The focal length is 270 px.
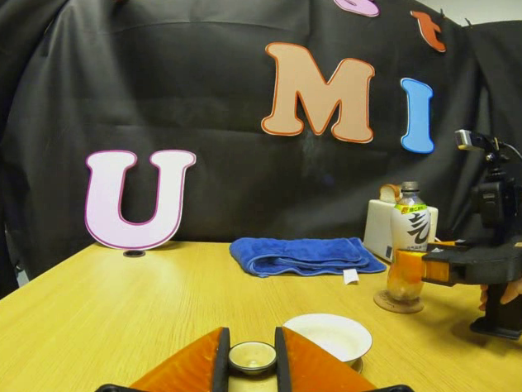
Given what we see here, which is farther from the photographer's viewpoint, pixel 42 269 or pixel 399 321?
pixel 42 269

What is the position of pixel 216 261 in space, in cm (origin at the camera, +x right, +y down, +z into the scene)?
(-9.6, 16.2, 55.5)

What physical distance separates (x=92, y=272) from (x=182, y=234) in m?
0.301

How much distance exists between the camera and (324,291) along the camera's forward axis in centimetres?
41.4

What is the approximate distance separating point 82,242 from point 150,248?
0.754ft

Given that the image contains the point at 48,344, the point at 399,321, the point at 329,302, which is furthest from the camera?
the point at 329,302

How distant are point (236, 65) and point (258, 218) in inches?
19.28

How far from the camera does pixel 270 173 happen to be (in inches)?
28.18

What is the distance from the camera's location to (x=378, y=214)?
67.2cm

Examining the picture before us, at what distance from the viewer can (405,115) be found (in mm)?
777

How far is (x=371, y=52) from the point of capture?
726 millimetres

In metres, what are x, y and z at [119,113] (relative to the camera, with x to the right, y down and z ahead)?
(-0.371, -0.259, 0.608)

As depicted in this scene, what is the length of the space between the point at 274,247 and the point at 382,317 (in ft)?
1.036

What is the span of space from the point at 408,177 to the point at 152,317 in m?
0.864

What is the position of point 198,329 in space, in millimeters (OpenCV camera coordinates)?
(-75, 183, 278)

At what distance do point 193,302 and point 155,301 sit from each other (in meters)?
0.058

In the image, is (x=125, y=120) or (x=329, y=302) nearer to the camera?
(x=329, y=302)

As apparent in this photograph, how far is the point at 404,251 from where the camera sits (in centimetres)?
31.5

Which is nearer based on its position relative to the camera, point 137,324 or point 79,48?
point 137,324

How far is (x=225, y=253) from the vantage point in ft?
2.047

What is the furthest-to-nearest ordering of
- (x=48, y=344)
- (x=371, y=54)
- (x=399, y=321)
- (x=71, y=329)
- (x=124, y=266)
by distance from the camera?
1. (x=371, y=54)
2. (x=124, y=266)
3. (x=399, y=321)
4. (x=71, y=329)
5. (x=48, y=344)

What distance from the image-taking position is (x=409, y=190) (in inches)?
12.97

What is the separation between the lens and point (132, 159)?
63.3 centimetres
